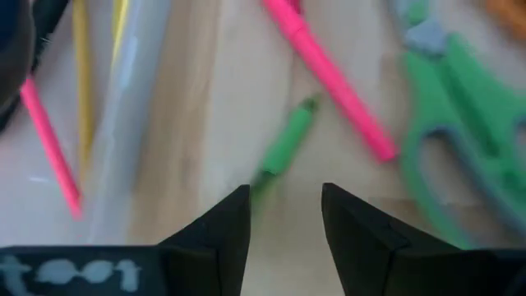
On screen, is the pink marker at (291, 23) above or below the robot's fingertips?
Above
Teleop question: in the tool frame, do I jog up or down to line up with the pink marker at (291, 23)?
Up
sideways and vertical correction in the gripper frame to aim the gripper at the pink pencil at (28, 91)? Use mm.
Left 145 mm / up 36 mm
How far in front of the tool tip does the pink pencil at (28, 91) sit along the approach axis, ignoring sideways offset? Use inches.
2.2 in
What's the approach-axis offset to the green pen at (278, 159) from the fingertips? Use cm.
2.5 cm
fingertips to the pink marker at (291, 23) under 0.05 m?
No
